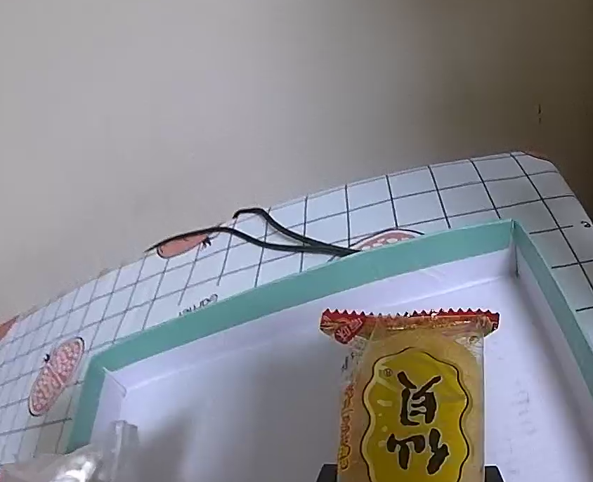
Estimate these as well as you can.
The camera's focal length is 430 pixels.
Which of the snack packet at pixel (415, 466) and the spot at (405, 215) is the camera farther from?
spot at (405, 215)
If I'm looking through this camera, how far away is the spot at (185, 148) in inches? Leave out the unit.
15.1
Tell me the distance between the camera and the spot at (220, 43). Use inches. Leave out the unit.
12.8
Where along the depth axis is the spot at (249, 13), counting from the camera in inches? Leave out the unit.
12.2
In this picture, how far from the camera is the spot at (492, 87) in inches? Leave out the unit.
12.3
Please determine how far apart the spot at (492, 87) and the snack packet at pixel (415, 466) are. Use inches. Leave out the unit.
12.4
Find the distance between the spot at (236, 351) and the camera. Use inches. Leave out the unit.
8.3
